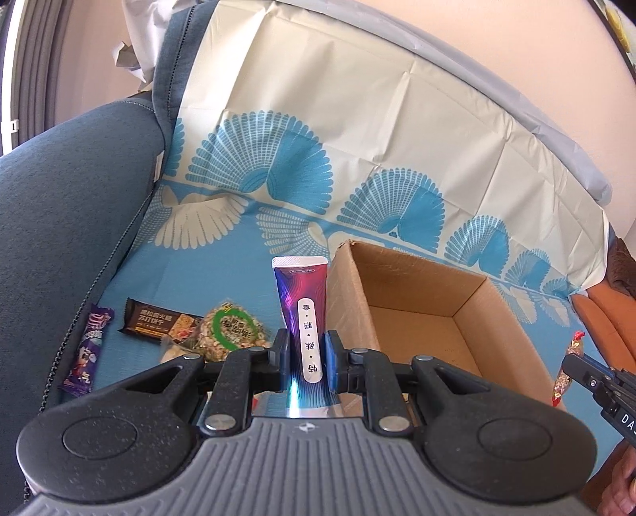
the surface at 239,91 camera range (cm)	43
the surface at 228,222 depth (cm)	47
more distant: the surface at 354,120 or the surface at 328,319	surface at 354,120
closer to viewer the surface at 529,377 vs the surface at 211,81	surface at 529,377
